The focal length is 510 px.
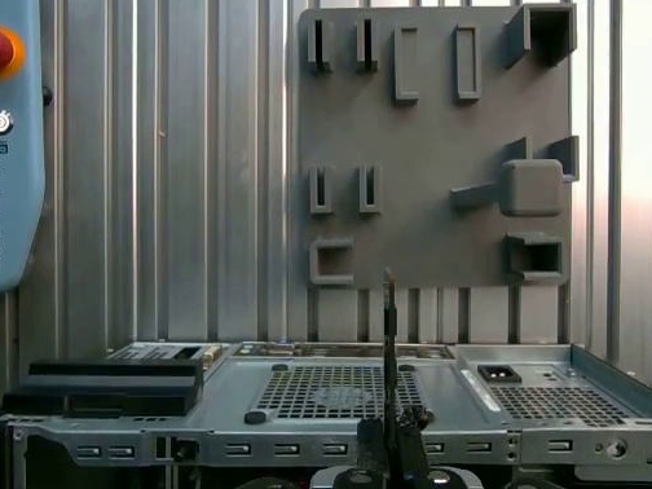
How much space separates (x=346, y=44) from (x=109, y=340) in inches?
11.60

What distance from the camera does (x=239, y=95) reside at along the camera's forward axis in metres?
0.398

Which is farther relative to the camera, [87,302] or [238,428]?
[87,302]

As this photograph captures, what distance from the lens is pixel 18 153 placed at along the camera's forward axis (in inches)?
14.63

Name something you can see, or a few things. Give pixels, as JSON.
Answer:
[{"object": "stick", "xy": [390, 338]}]

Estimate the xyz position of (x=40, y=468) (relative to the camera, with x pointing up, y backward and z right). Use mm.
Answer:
(-111, -263, -140)

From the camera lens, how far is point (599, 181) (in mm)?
387

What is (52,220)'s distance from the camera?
0.410 m

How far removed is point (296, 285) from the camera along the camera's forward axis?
403 mm

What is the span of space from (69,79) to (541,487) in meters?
0.426

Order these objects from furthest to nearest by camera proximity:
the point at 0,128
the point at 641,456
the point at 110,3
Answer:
the point at 110,3 → the point at 0,128 → the point at 641,456

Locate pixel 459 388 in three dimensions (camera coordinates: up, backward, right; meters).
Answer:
(-0.083, -0.292, 0.077)

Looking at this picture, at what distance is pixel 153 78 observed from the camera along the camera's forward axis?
40.1 centimetres

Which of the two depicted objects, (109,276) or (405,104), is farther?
(109,276)

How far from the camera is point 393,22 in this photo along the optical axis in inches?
15.05

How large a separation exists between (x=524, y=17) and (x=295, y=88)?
174 millimetres

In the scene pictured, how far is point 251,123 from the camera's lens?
399mm
